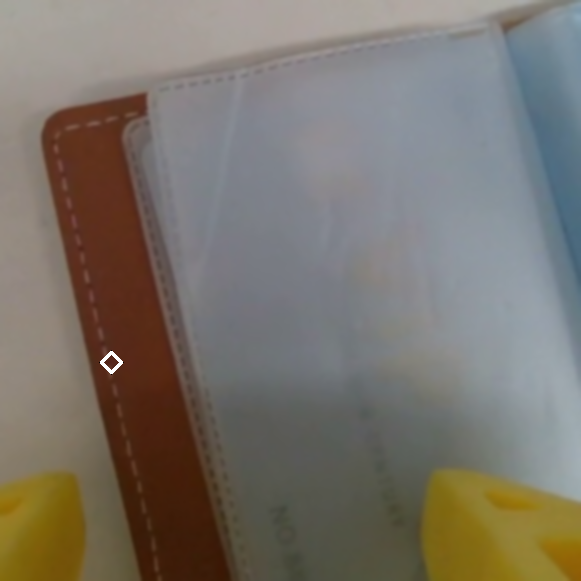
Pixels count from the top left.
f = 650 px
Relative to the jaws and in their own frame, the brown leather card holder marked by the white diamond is 22 mm left, 15 mm up and 14 mm forward.
